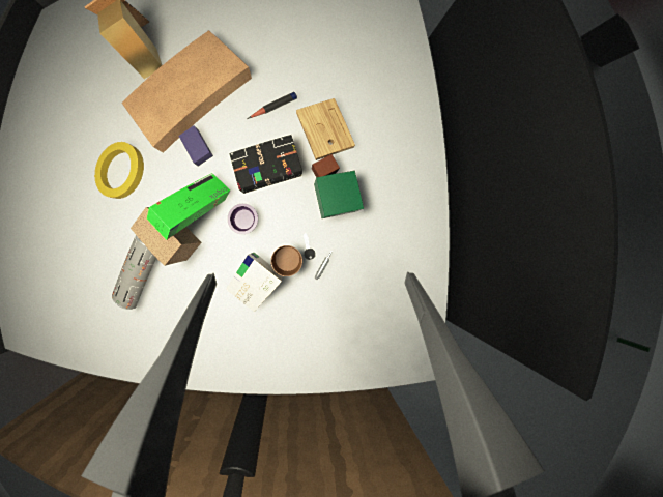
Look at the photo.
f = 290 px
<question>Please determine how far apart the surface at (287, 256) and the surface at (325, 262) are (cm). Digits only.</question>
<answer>6.5</answer>
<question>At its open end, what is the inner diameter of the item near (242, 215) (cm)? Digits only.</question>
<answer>4.2</answer>
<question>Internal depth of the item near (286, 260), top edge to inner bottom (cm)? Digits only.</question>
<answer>3.7</answer>
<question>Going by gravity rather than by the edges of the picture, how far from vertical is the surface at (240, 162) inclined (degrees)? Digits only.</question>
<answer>90</answer>
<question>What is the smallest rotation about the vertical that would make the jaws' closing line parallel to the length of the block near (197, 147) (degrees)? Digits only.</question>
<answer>58</answer>
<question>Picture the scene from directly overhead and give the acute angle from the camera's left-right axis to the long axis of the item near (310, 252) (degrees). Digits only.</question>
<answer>78</answer>
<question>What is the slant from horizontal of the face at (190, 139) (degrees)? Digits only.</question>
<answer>0</answer>
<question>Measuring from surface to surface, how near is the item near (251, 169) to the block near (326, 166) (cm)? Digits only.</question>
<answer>1.9</answer>
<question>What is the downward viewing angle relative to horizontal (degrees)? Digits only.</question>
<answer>83</answer>
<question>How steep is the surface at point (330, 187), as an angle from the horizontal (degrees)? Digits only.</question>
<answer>0</answer>
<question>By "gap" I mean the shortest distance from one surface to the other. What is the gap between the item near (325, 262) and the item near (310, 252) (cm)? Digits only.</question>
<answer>1.5</answer>
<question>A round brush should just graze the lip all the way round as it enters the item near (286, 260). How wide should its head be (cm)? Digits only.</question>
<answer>4.7</answer>
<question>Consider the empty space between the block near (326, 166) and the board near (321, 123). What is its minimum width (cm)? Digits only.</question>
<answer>0.6</answer>
